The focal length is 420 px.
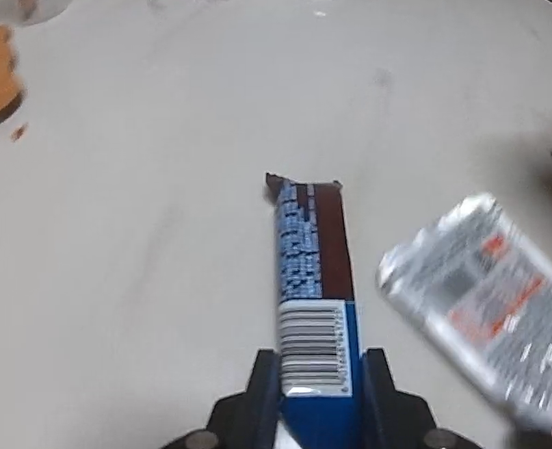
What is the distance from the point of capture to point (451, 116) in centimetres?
21.9

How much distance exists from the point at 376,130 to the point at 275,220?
7.9 centimetres

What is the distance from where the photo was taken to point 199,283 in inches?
5.80

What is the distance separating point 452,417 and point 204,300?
0.303 ft

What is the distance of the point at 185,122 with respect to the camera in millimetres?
205

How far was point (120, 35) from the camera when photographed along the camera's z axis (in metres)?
0.272

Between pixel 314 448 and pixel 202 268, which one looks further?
pixel 202 268

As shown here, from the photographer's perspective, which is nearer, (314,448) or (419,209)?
(314,448)

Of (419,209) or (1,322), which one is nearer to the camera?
(1,322)

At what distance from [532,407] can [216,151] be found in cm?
16.5

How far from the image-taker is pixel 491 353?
4.83 inches

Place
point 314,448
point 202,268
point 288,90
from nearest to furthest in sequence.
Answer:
point 314,448
point 202,268
point 288,90

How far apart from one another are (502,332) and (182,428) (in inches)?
4.34

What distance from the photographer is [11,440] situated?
106 millimetres

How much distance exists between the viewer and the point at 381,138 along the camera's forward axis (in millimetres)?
202

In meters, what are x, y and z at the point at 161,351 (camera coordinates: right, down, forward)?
(-0.038, 0.041, 0.130)

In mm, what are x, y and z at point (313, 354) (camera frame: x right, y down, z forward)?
(11, 37, 117)

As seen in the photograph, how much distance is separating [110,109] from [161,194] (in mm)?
76

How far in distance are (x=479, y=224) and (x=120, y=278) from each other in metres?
0.143

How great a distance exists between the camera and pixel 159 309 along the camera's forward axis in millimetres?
140

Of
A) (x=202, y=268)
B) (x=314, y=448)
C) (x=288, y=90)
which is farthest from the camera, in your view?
(x=288, y=90)

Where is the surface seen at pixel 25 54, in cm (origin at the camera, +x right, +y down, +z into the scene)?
(-19.5, -13.2, 26.4)

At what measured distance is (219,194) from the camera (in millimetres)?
174
